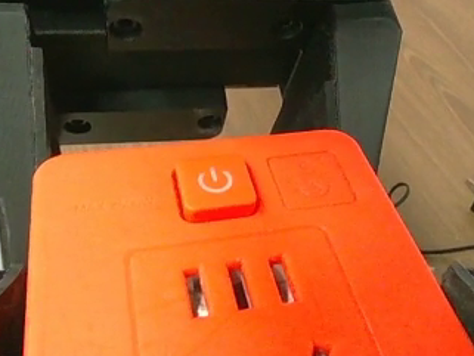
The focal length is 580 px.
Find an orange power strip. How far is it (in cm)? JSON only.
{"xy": [237, 299], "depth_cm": 7.9}
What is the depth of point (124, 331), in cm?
7.3
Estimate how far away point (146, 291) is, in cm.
7.7
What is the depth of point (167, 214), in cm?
8.7
